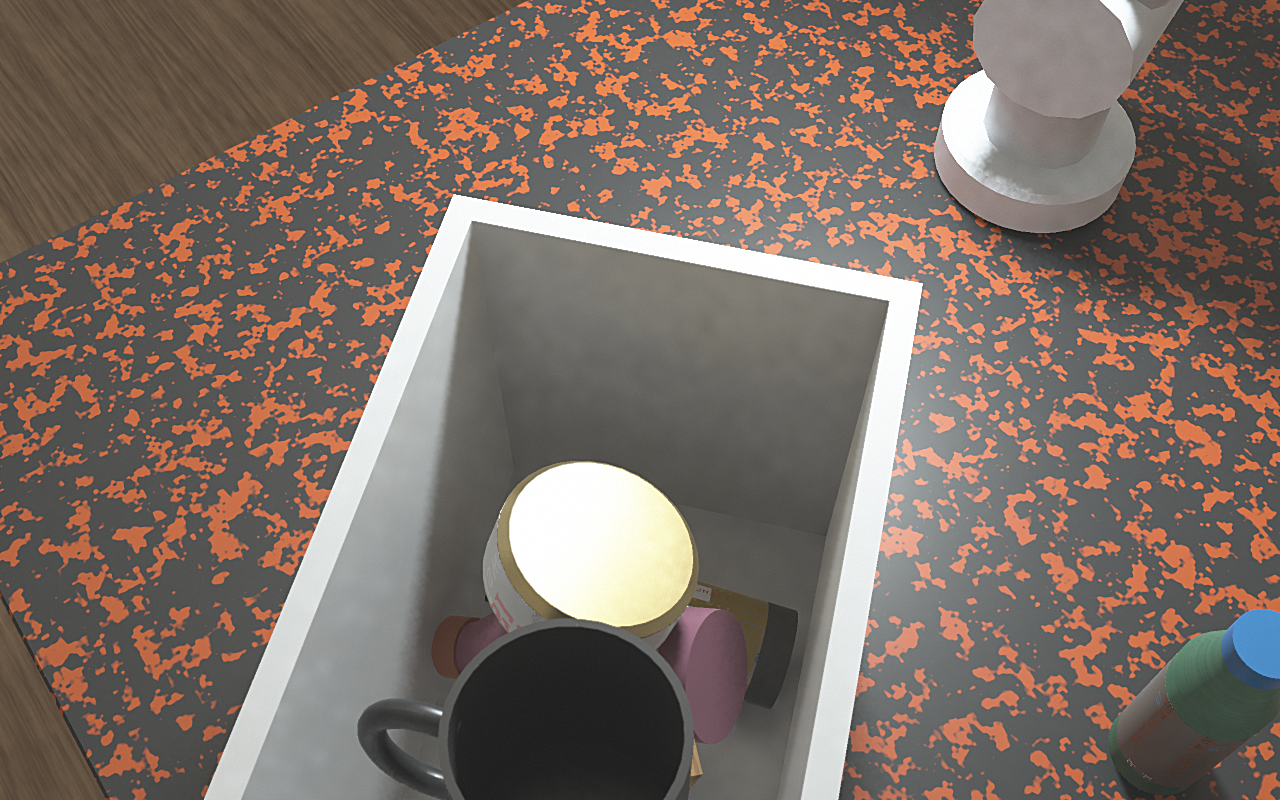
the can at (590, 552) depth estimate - 528 mm
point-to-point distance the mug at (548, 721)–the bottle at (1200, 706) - 282 mm
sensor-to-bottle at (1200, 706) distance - 566 mm
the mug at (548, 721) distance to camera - 498 mm
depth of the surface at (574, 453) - 709 mm
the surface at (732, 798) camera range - 645 mm
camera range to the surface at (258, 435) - 757 mm
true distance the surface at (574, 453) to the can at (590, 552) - 184 mm
